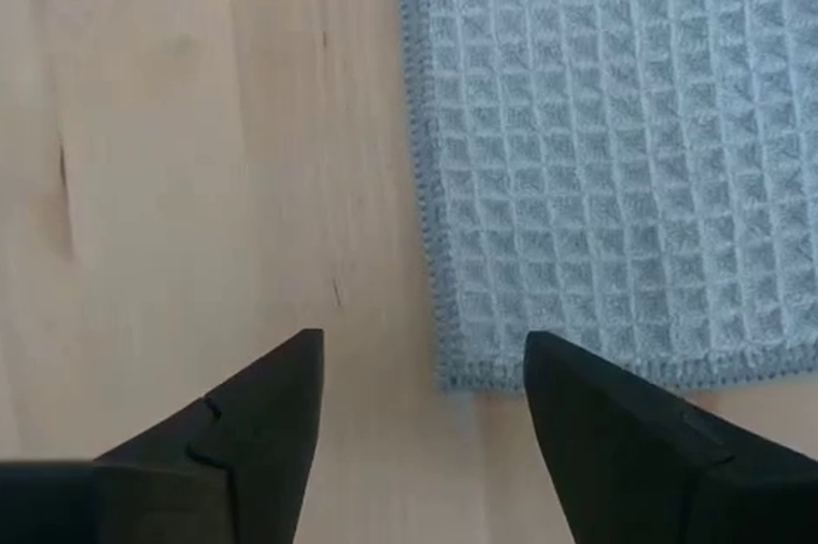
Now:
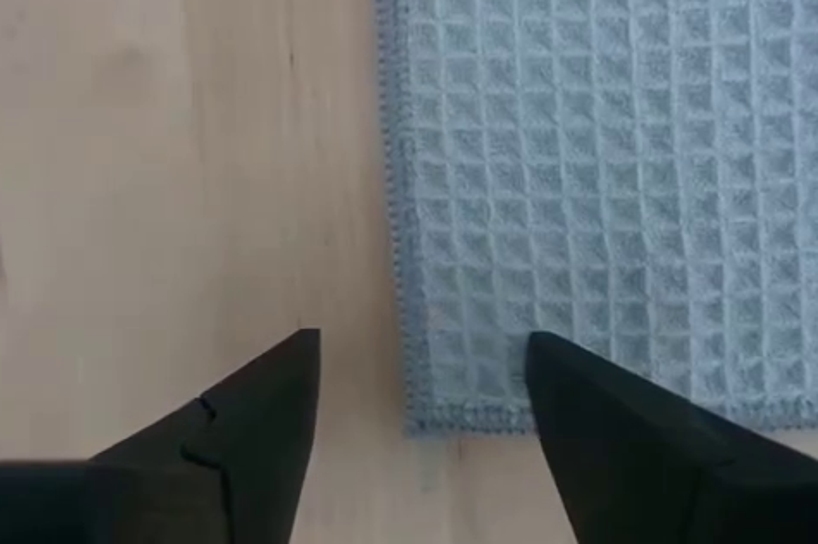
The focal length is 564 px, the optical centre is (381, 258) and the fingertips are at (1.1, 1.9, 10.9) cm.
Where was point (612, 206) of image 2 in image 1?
[623, 169]
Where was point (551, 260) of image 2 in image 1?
[569, 223]
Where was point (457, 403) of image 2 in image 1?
[486, 360]
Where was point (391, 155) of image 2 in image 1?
[417, 133]
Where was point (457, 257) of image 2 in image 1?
[480, 223]
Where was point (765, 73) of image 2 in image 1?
[760, 34]
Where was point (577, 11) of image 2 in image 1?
out of view
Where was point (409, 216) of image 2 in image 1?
[435, 187]
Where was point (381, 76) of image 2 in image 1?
[406, 63]
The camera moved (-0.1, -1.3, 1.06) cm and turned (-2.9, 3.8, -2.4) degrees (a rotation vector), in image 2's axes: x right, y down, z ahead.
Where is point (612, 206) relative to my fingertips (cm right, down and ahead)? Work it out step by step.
Same point in image 1: (623, 169)
Lens distortion: small
Corrected for the turn = (623, 169) rotated by (2.9, -3.8, 2.4) degrees = (586, 151)
Disparity in y = 151 - 206 = -55 px
Pixels from centre = 151 - 258 = -107 px
Depth = (focal length · move down - pixels from centre · move ahead) / disparity = (564 · (-1.3) - (-107) · 1.06) / (-55) = (-733.2 - (-113.42)) / (-55) = -619.78 / (-55) = 11.3 cm
Right of the camera = (x - centre x) · depth / focal length = (612 - 381) · 11.3 / 564 = 4.6 cm
Down from the camera = (y - centre y) · depth / focal length = (206 - 258) · 11.3 / 564 = -1.0 cm
From the fingertips = (right, down, depth) - fingertips = (4.6, -1.0, 11.3) - (1.1, 1.9, 10.9) = (3.5, -2.9, 0.4) cm
Would the fingertips close on that exact spot? no
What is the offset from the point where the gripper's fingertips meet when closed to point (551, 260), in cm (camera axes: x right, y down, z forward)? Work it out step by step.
Same point in image 1: (569, 223)
Lens distortion: small
Corrected for the turn = (569, 223) rotated by (2.9, -3.8, 2.4) degrees = (531, 202)
Disparity in y = 202 - 260 = -58 px
Pixels from centre = 202 - 258 = -56 px
Depth = (focal length · move down - pixels from centre · move ahead) / disparity = (564 · (-1.3) - (-56) · 1.06) / (-58) = (-733.2 - (-59.36)) / (-58) = -673.84 / (-58) = 11.6 cm
Right of the camera = (x - centre x) · depth / focal length = (551 - 381) · 11.6 / 564 = 3.5 cm
Down from the camera = (y - centre y) · depth / focal length = (260 - 258) · 11.6 / 564 = 0.0 cm
From the fingertips = (right, down, depth) - fingertips = (3.5, 0.0, 11.6) - (1.1, 1.9, 10.9) = (2.4, -1.9, 0.7) cm
Would the fingertips close on that exact spot? maybe
